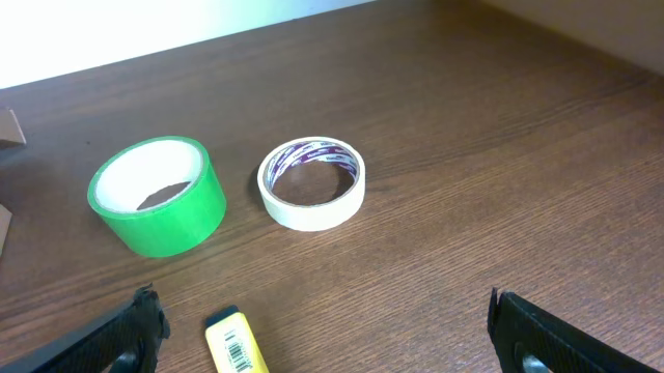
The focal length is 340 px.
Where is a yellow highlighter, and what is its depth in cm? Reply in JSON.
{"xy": [231, 341], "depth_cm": 20.0}
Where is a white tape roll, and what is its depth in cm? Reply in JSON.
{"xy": [307, 149], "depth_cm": 31.6}
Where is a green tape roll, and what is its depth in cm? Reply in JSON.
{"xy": [162, 229], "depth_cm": 23.9}
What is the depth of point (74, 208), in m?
0.31
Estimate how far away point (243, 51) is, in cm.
51.3
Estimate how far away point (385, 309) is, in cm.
22.4
